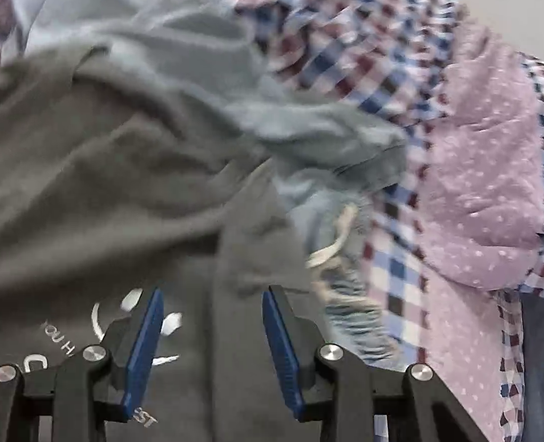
Between the spot at (242, 435) and the spot at (194, 162), what's the distance, in mm?
Answer: 174 mm
Guess how far the spot at (464, 167) is from the lens. (Unit: mm)
Answer: 419 mm
Please report the distance between the lens and the spot at (318, 196). (Unit: mm)
Answer: 286 mm
Quick one: depth of the spot at (194, 162), in mm?
Answer: 210 mm
Is distance camera to the spot at (118, 372) smaller than 40 mm? (Y/N)
Answer: N
